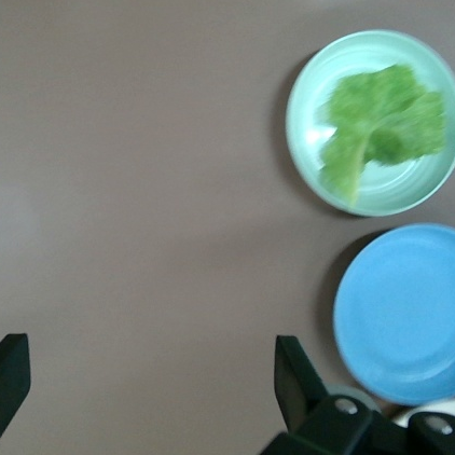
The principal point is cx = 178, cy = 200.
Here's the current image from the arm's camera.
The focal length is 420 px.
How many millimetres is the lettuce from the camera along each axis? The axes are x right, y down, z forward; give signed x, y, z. (220, -88, 453)
